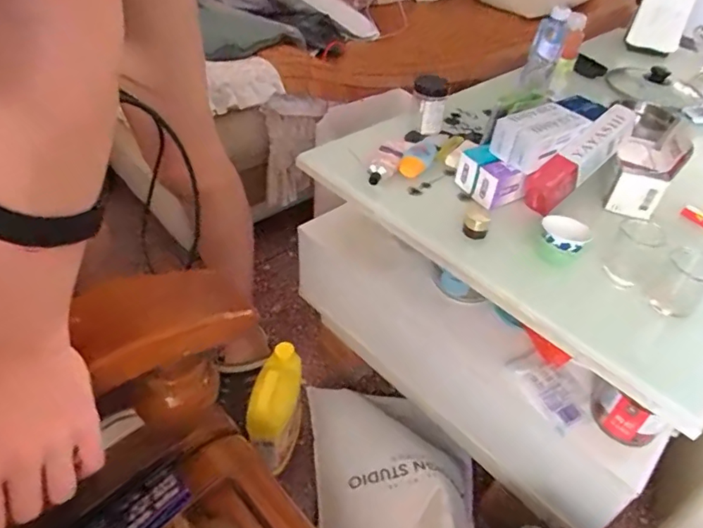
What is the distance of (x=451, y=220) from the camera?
0.642m

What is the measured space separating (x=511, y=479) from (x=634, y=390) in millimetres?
304

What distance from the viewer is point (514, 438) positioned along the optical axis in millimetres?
663

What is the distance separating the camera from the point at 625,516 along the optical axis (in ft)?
2.767

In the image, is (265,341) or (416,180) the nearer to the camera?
(416,180)

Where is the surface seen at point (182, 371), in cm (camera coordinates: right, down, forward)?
(-15.9, 10.0, 49.1)

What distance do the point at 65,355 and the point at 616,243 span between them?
0.552 metres

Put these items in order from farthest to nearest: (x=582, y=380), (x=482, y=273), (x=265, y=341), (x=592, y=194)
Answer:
1. (x=265, y=341)
2. (x=592, y=194)
3. (x=582, y=380)
4. (x=482, y=273)

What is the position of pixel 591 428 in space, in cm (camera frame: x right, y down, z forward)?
(29.1, 19.8, 58.8)

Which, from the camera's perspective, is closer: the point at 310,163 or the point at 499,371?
the point at 499,371

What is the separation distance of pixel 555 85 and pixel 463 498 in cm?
74.8

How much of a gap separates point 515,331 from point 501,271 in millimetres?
120

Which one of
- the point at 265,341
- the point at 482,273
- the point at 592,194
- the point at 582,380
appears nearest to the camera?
the point at 482,273

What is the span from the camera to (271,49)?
41.99 inches

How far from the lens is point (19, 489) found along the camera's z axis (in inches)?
14.07

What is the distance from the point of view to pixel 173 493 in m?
0.452

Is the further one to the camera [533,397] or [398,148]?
[398,148]

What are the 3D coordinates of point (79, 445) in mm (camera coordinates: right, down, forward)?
(-192, 128, 378)

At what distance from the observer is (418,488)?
71.3 centimetres

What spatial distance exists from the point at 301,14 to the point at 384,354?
952 mm

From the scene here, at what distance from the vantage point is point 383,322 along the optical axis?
0.789m

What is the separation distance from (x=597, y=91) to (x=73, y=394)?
3.427 ft

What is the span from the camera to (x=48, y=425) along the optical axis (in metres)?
0.365
